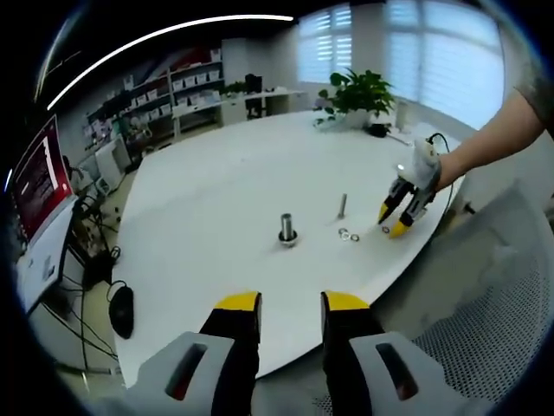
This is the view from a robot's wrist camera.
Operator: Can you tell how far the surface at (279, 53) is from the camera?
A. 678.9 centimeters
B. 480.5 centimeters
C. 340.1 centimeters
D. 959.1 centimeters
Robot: C. 340.1 centimeters
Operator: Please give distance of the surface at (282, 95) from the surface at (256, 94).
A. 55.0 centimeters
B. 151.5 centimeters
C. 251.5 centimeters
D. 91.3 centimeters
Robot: A. 55.0 centimeters
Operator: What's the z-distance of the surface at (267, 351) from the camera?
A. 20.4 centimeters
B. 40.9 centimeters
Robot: A. 20.4 centimeters
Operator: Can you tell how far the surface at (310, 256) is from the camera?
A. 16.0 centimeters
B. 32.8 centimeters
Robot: B. 32.8 centimeters
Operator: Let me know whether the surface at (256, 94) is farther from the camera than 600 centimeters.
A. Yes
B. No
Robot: B. No
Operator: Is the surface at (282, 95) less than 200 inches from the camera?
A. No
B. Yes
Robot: B. Yes
